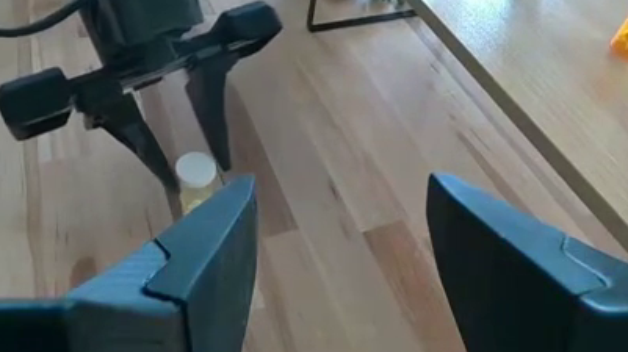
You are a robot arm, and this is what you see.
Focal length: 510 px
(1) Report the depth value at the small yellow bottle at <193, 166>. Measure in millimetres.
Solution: roughly 339 mm
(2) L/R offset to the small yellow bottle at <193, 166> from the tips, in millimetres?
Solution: left 85 mm
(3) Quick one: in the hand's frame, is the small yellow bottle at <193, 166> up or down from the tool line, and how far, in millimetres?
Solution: down 101 mm
